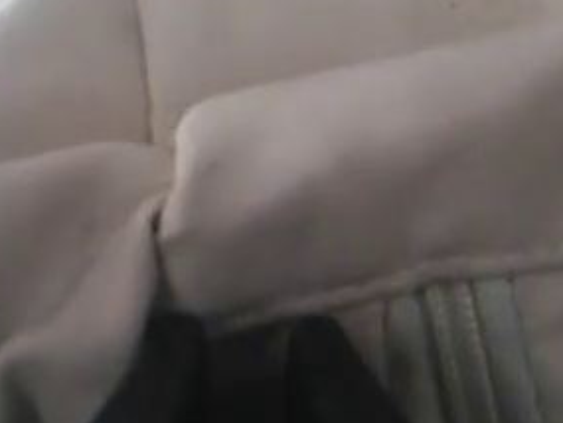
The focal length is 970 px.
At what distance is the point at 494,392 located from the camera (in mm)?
118

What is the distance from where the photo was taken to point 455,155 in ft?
0.42

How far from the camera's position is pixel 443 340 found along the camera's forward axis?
4.78 inches

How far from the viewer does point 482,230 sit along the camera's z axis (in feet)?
0.41

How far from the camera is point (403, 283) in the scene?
0.411 feet

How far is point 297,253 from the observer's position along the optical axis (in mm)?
126

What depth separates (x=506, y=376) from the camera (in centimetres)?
11.9

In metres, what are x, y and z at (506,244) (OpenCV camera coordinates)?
(0.028, 0.004, 0.126)

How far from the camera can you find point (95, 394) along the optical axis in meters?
0.12

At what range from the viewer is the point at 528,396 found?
11.8 centimetres
